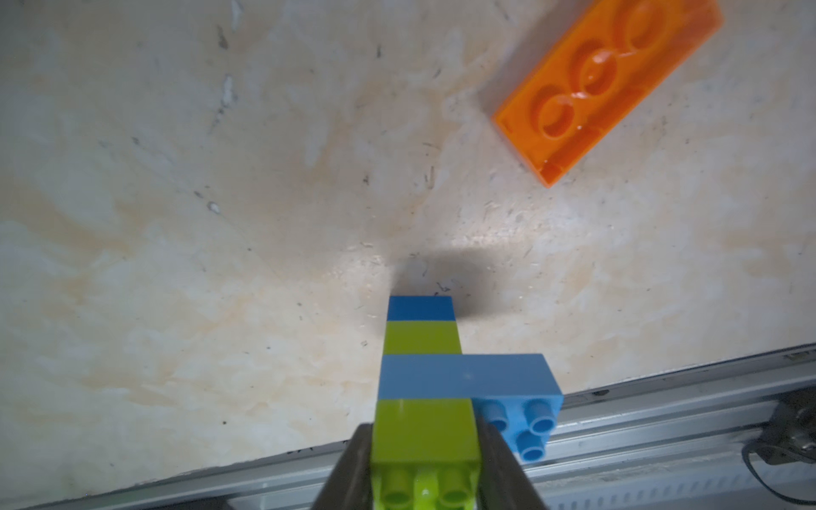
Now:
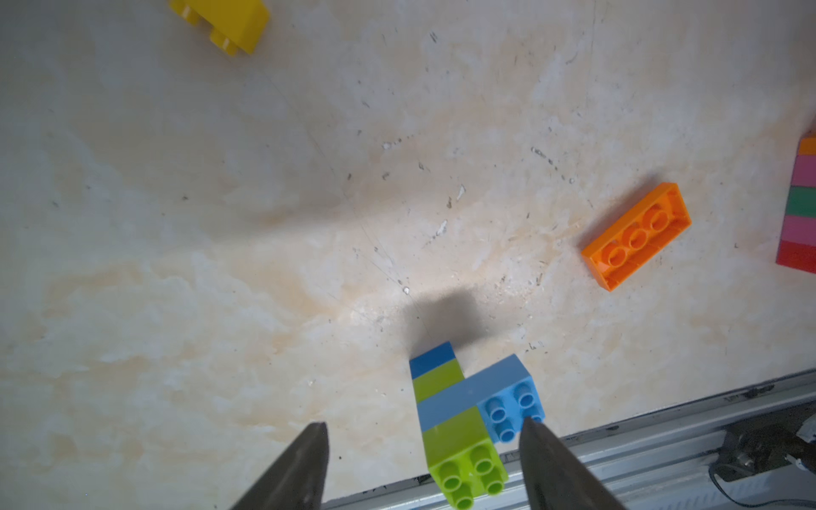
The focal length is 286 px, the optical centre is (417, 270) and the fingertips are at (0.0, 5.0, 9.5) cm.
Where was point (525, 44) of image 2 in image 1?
out of view
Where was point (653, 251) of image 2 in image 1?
[634, 100]
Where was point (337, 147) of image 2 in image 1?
out of view
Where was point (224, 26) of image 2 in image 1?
out of view
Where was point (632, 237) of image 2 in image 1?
[586, 72]
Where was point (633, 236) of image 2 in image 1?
[589, 68]
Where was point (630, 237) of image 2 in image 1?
[582, 73]
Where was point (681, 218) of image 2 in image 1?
[699, 15]
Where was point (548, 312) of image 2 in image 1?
[459, 233]
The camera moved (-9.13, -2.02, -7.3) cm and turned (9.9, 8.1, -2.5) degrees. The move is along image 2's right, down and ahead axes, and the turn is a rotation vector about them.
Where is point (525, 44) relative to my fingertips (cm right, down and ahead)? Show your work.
In image 1: out of view, so can't triangulate
Estimated depth: about 14.4 cm
Right of the camera: about 5.4 cm
Down from the camera: about -10.7 cm
From the fingertips = (right, down, depth) - fingertips = (5.4, -10.7, 14.4) - (0.0, 5.0, 9.5) = (5.4, -15.7, 4.9) cm
Would the fingertips close on that exact spot? no
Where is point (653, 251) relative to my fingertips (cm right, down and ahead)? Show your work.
In image 1: (634, 100)
Lens distortion: small
Corrected for the turn = (634, 100) rotated by (-9.9, -8.1, 2.5) degrees = (568, 179)
Shift in x = 568 - 653 = -85 px
Pixels from centre = 568 - 417 = 151 px
Depth = (focal length * move right - pixels from centre * move ahead) / shift = (286 * (-9.13) - 151 * (-7.3)) / (-85) = (-2611.18 - (-1102.3)) / (-85) = -1508.88 / (-85) = 17.8 cm
Right of the camera = (x - centre x) * depth / focal length = (653 - 417) * 17.8 / 286 = 14.7 cm
Down from the camera = (y - centre y) * depth / focal length = (251 - 270) * 17.8 / 286 = -1.2 cm
From the fingertips = (right, down, depth) - fingertips = (14.7, -1.2, 17.8) - (0.0, 5.0, 9.5) = (14.7, -6.2, 8.3) cm
Would the fingertips close on that exact spot? no
